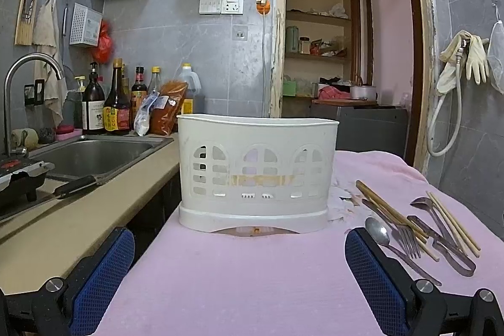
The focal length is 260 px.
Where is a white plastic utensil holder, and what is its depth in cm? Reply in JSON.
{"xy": [257, 173], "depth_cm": 27.3}
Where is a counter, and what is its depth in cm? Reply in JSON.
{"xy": [36, 234], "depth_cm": 22.3}
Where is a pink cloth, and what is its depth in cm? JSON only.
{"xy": [236, 315], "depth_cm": 16.8}
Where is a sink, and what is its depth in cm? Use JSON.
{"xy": [95, 156], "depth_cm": 76.9}
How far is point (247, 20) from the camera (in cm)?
90.5
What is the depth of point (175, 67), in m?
0.963
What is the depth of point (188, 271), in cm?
22.0
